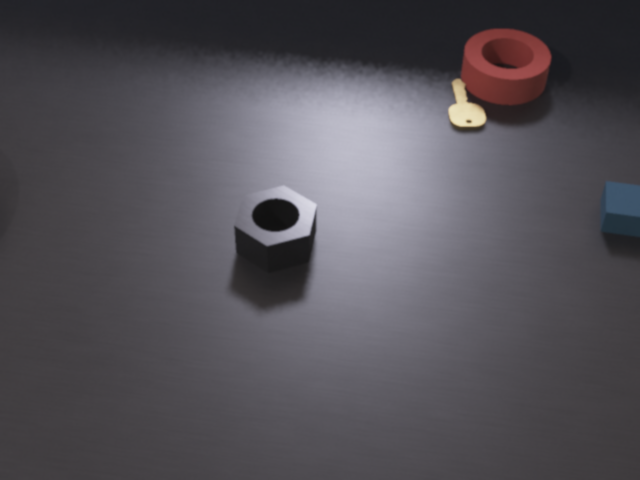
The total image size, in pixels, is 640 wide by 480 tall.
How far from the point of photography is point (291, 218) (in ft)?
1.740

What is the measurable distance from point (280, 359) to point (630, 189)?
0.212 metres

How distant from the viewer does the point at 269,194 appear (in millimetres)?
525

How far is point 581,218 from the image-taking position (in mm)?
545

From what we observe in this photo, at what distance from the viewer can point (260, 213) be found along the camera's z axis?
527 millimetres

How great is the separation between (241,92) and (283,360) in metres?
0.206

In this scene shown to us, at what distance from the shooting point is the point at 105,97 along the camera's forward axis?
24.11 inches

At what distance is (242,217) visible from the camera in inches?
20.21

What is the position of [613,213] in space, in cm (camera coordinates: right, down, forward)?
(15.3, -1.4, 52.7)

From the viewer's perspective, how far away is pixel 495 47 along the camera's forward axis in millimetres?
632

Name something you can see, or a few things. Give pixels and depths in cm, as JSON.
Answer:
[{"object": "key", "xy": [465, 110], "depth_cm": 60.3}, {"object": "nut", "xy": [270, 214], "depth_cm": 53.1}]

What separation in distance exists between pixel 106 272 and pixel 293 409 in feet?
0.416

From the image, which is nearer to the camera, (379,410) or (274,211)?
(379,410)

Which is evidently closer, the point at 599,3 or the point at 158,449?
the point at 158,449

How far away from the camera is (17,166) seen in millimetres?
568

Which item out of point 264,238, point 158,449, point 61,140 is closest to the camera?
point 158,449

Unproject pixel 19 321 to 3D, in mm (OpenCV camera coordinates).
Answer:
(-146, 40, 491)
